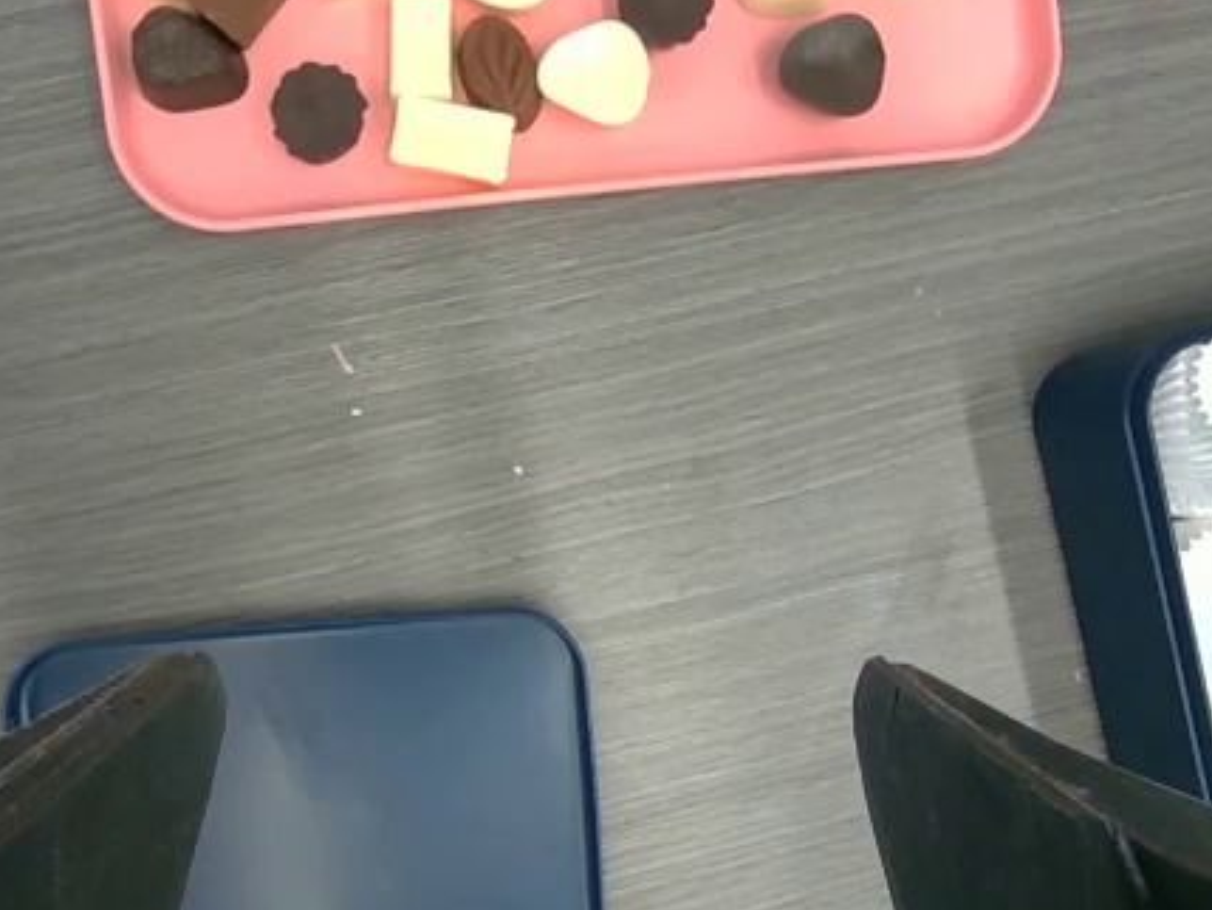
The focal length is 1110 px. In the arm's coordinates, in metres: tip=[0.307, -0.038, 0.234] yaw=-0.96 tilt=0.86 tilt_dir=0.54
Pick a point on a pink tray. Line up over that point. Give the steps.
Pink tray: at (973, 46)
Going straight down, the gripper lands at: (488, 575)
Offset right in the picture: about 0.162 m
Offset up in the picture: about 0.176 m
Picture right, in the arm's axes = (cos(yaw), sin(yaw)) = (cos(-0.96), sin(-0.96)) = (0.574, -0.819)
Picture up, in the arm's axes = (-sin(yaw), cos(yaw)) = (0.819, 0.574)
Move = offset right * picture right + offset up * picture up = 0.162 * (0.574, -0.819) + 0.176 * (0.819, 0.574) = (0.237, -0.032) m
New position = tip + move = (0.307, -0.038) + (0.237, -0.032) = (0.544, -0.070) m
Distance to move = sqrt(0.237^2 + (-0.032)^2) = 0.239 m
Lined up before the move (within 0.02 m)? 0.239 >= 0.02, so no
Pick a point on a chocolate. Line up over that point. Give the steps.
Chocolate: at (495, 63)
Going straight down, the gripper lands at: (488, 575)
Offset right in the picture: about 0.002 m
Offset up in the picture: about 0.158 m
Picture right, in the arm's axes = (cos(yaw), sin(yaw)) = (cos(-0.96), sin(-0.96)) = (0.574, -0.819)
Picture up, in the arm's axes = (-sin(yaw), cos(yaw)) = (0.819, 0.574)
Move = offset right * picture right + offset up * picture up = 0.002 * (0.574, -0.819) + 0.158 * (0.819, 0.574) = (0.131, 0.089) m
New position = tip + move = (0.307, -0.038) + (0.131, 0.089) = (0.438, 0.051) m
Distance to move = sqrt(0.131^2 + 0.089^2) = 0.158 m
Lined up before the move (within 0.02 m)? 0.158 >= 0.02, so no
